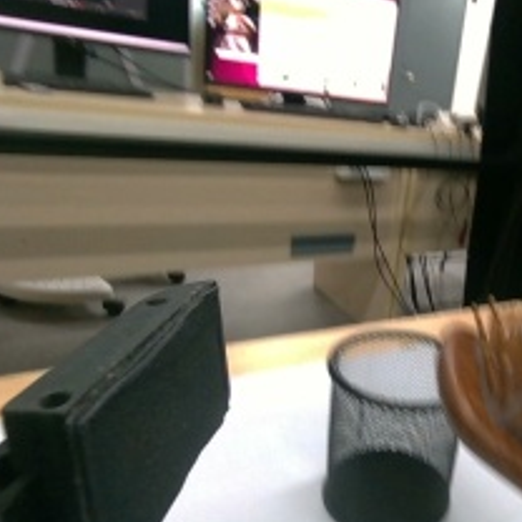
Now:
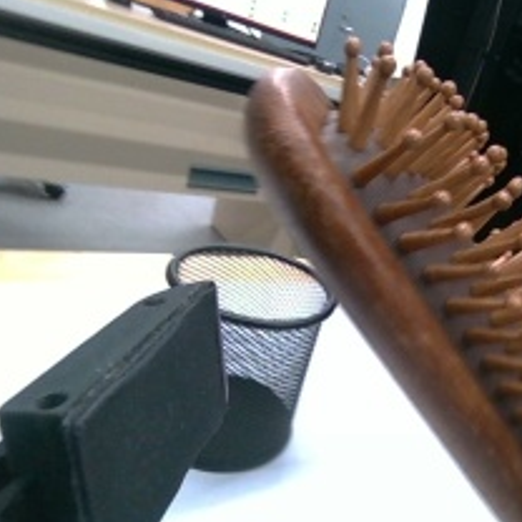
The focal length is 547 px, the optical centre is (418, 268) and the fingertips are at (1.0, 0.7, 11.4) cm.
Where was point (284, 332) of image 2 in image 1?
[431, 412]
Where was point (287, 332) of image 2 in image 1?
[433, 411]
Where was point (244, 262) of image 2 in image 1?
[385, 346]
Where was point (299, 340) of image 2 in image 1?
[447, 416]
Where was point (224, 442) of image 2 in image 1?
[386, 511]
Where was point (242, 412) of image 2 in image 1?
[402, 484]
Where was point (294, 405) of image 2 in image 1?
[450, 477]
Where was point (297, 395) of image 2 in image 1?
[451, 468]
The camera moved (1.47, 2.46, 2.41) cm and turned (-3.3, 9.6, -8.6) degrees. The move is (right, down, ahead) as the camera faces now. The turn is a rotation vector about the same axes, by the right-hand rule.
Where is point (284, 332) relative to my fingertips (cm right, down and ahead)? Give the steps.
Match in image 1: (431, 412)
Lens distortion: small
Without the rotation = (431, 412) rotated by (3.3, -9.6, 8.6) degrees = (320, 374)
Disparity in y = 374 − 332 = 42 px
Pixels from centre = 374 − 268 = 106 px
Depth = (focal length × move down − pixels from centre × move ahead) / disparity = (547 × 2.46 − 106 × 2.41) / 42 = (1345.62 − 255.46) / 42 = 1090.16 / 42 = 26.0 cm
Right of the camera = (x − centre x) × depth / focal length = (284 − 418) × 26.0 / 547 = -6.4 cm
Down from the camera = (y − centre y) × depth / focal length = (332 − 268) × 26.0 / 547 = 3.0 cm
From the fingertips = (right, down, depth) − fingertips = (-6.4, 3.0, 26.0) − (1.0, 0.7, 11.4) = (-7.4, 2.3, 14.6) cm
Would closing now pinch that exact spot? no
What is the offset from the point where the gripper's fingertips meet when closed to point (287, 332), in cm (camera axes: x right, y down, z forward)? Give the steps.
Match in image 1: (433, 411)
Lens distortion: small
Without the rotation = (433, 411) rotated by (3.3, -9.6, 8.6) degrees = (322, 373)
Disparity in y = 373 − 332 = 41 px
Pixels from centre = 373 − 268 = 105 px
Depth = (focal length × move down − pixels from centre × move ahead) / disparity = (547 × 2.46 − 105 × 2.41) / 41 = (1345.62 − 253.05) / 41 = 1092.57 / 41 = 26.6 cm
Right of the camera = (x − centre x) × depth / focal length = (287 − 418) × 26.6 / 547 = -6.4 cm
Down from the camera = (y − centre y) × depth / focal length = (332 − 268) × 26.6 / 547 = 3.1 cm
From the fingertips = (right, down, depth) − fingertips = (-6.4, 3.1, 26.6) − (1.0, 0.7, 11.4) = (-7.4, 2.4, 15.2) cm
Would closing now pinch that exact spot? no
